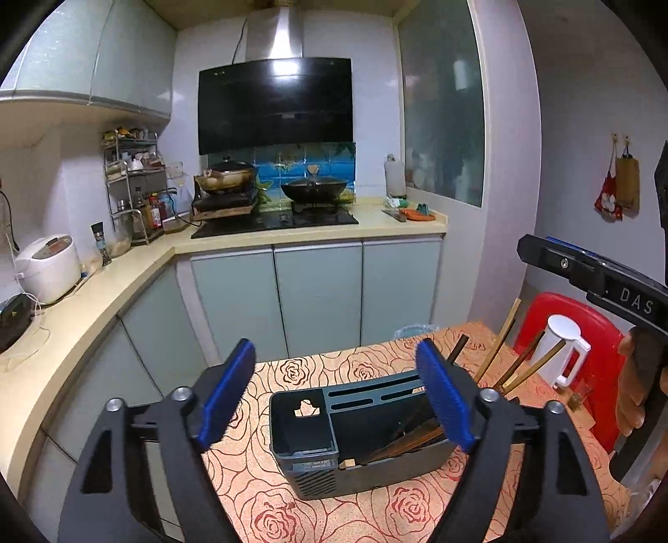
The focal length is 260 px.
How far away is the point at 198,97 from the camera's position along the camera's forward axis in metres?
1.004

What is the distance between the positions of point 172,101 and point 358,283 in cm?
154.8

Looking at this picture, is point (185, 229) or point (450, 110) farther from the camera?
point (185, 229)

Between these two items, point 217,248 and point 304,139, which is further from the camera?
point 304,139

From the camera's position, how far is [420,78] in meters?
1.008

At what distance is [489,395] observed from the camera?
0.073 m

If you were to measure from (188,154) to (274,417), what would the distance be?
5.112 feet

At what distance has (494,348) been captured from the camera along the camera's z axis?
0.244 meters

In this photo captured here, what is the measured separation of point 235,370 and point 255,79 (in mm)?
1480

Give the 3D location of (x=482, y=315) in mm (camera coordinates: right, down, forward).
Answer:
(646, 164, 972)

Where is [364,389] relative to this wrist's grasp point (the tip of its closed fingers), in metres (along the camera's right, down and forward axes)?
(0.033, 0.081, 0.116)

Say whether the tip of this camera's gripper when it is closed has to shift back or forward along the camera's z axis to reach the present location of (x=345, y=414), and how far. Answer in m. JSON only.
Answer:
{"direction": "forward", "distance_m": 0.090}

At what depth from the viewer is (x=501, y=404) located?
6.8cm

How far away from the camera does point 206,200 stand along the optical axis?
3.409 feet

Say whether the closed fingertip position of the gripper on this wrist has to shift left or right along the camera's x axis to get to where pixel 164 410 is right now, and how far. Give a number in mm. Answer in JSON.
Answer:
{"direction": "left", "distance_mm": 57}

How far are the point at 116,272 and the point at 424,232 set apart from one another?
1.261 metres

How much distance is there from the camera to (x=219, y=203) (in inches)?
40.53

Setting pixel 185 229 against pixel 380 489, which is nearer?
pixel 380 489

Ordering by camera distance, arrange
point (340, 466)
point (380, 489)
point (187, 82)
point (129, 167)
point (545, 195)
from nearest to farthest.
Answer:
point (340, 466) < point (380, 489) < point (129, 167) < point (187, 82) < point (545, 195)

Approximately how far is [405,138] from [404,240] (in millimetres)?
761

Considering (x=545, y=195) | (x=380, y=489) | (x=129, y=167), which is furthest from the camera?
(x=545, y=195)

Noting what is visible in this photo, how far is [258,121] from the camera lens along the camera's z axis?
3.751ft

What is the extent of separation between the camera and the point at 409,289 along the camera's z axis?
46.74 inches

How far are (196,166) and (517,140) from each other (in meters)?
1.617

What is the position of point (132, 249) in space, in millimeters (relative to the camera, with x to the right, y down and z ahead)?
(-947, -133, 942)

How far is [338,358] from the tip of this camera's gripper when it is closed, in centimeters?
39.8

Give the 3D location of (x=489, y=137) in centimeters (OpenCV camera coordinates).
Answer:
(53.8, -48.3, 67.2)
